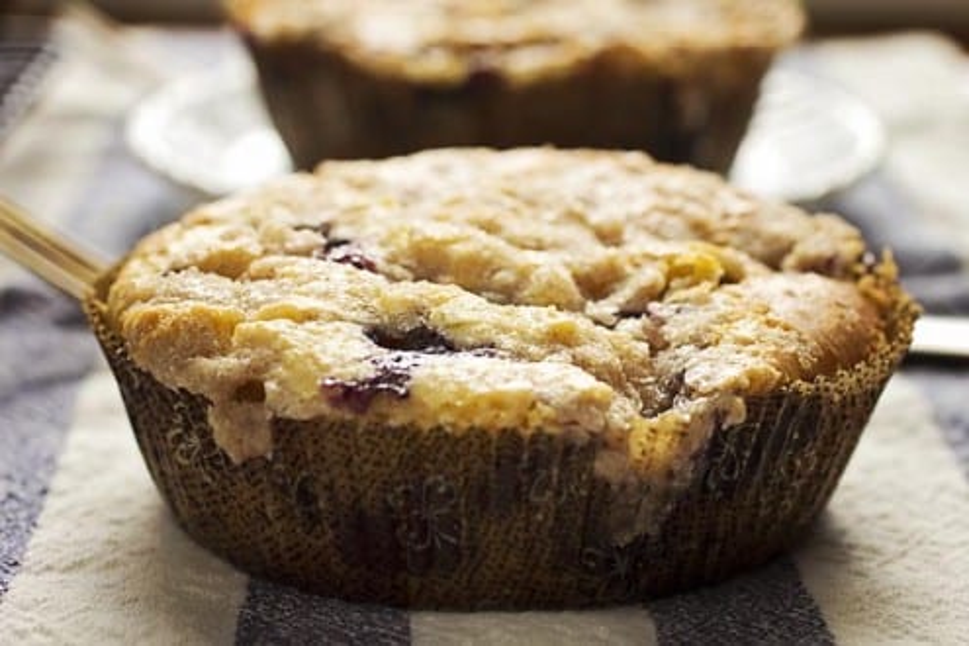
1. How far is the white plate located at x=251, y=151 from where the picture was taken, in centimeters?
72.0
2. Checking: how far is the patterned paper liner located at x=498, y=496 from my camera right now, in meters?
0.449
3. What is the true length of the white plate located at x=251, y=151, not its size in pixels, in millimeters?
219
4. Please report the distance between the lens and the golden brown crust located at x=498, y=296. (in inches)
19.1
